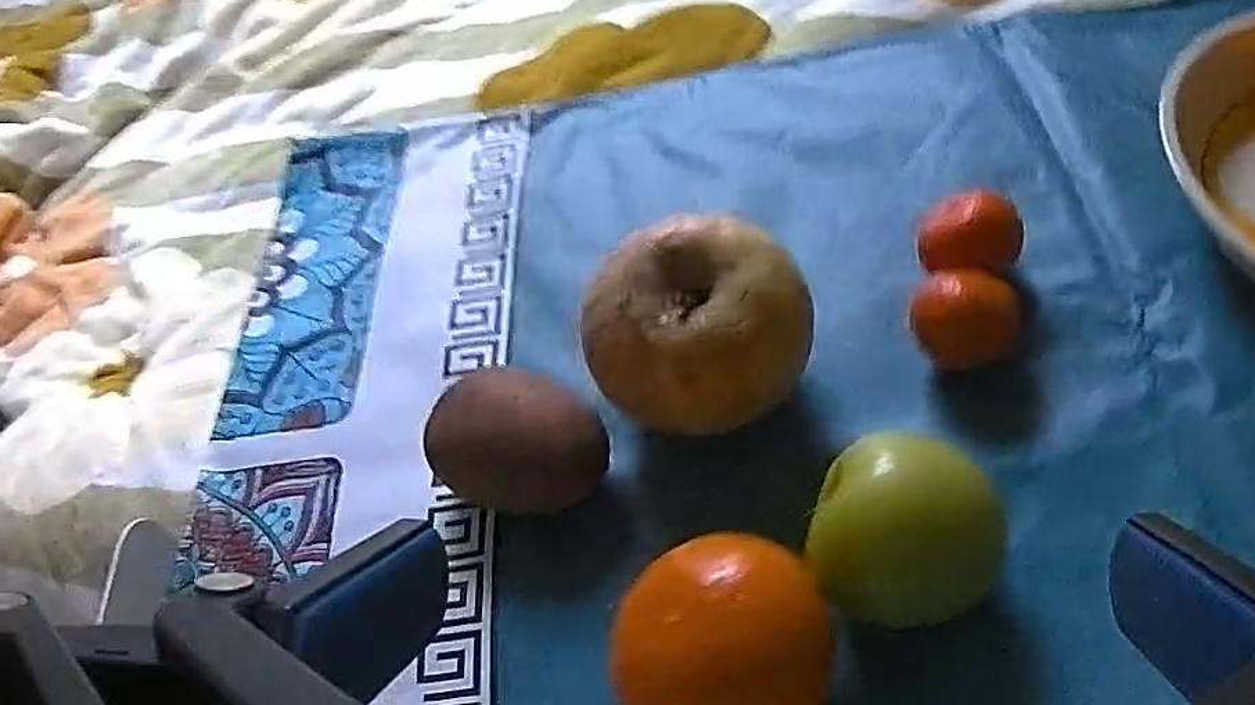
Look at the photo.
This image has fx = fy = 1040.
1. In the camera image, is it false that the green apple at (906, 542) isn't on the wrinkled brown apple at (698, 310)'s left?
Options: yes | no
no
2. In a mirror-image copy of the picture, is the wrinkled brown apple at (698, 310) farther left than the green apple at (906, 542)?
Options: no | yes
no
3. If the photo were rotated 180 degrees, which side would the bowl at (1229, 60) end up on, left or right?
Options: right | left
left
